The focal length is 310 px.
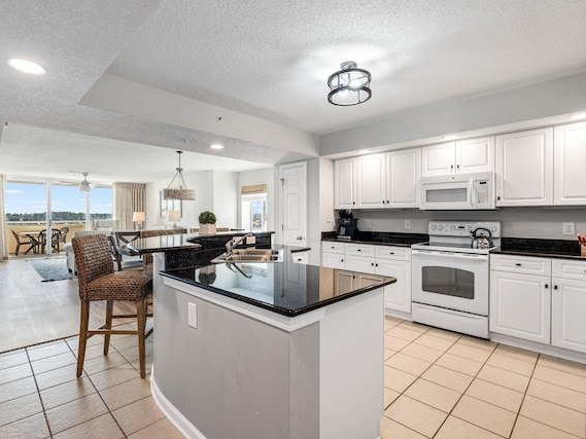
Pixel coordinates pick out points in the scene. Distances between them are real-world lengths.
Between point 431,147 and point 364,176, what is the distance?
913mm

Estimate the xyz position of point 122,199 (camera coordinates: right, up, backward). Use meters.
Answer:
(-5.98, 0.68, -10.56)

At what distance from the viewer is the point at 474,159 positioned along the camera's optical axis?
342 cm

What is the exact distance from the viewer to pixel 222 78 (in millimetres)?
2586

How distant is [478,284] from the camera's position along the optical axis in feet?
10.3

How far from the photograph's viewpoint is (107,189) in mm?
10607

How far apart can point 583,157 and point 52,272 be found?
843cm

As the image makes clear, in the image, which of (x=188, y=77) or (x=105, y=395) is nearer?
(x=105, y=395)

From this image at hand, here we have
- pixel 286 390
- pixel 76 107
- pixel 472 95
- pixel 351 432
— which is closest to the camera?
pixel 286 390

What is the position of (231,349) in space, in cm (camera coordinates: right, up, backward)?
(-29, -60, -141)

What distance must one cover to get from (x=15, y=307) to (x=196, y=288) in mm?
3932

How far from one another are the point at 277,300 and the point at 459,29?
79.5 inches

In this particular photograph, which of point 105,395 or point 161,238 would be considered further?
point 161,238

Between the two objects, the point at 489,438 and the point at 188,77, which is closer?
the point at 489,438

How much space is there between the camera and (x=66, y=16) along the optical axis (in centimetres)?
134

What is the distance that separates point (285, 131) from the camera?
13.0ft

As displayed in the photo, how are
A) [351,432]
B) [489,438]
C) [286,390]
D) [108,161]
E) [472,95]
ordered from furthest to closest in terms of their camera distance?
[108,161] > [472,95] > [489,438] > [351,432] > [286,390]

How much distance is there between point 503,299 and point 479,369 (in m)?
0.80

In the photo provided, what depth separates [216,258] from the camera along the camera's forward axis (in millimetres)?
2446

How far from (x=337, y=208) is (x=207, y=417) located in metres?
3.45

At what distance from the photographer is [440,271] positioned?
11.1ft

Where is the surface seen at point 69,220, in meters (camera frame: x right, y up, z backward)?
(-7.20, -0.03, -9.66)

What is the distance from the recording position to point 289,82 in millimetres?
2690
